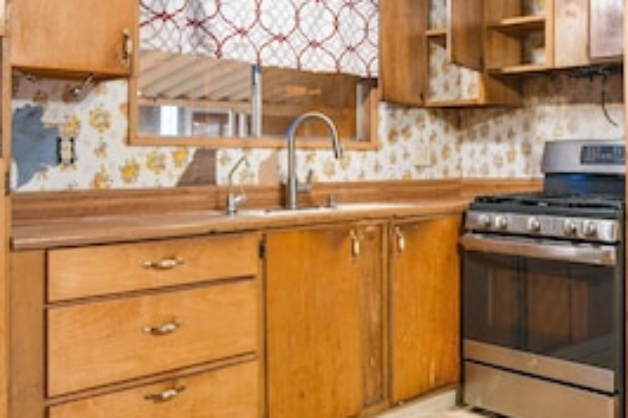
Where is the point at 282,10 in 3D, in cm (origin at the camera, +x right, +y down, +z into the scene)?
(-13, -95, 367)

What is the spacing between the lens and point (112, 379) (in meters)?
2.58

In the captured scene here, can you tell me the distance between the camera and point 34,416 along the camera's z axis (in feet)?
8.12

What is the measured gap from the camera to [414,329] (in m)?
3.43

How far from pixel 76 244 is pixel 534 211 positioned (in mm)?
1832

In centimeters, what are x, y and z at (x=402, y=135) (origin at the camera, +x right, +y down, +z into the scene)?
(51, -41, 416)

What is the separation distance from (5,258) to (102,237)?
270mm

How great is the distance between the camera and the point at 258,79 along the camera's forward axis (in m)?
3.67

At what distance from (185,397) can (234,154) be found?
3.94 ft

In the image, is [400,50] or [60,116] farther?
[400,50]

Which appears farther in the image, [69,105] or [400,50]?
[400,50]

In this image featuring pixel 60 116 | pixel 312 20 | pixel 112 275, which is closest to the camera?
pixel 112 275

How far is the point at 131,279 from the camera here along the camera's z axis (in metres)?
2.60

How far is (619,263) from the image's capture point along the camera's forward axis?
290cm

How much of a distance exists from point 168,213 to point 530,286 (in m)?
1.57

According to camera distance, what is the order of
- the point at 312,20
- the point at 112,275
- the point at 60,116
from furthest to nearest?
the point at 312,20 > the point at 60,116 > the point at 112,275

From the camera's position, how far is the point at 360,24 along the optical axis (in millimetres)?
3974

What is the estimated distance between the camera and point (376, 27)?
403 centimetres

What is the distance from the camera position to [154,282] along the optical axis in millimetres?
2647

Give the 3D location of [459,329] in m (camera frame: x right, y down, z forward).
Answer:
(0.72, 0.59, 3.61)

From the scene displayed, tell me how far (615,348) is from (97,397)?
1.92 m

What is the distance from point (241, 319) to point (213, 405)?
1.01 ft
